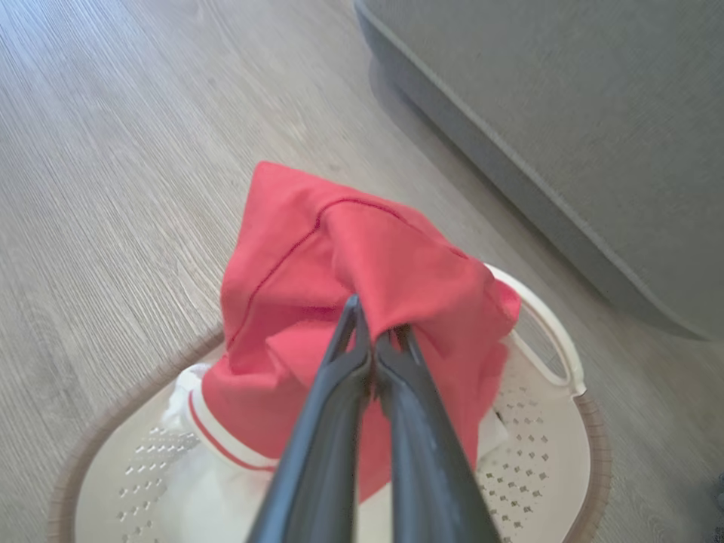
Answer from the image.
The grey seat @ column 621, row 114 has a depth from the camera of 10 in.
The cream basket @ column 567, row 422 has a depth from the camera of 10 in.
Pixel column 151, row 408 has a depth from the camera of 8 in.
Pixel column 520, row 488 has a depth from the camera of 11 in.
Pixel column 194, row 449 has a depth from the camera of 11 in.
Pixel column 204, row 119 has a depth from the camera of 18 in.
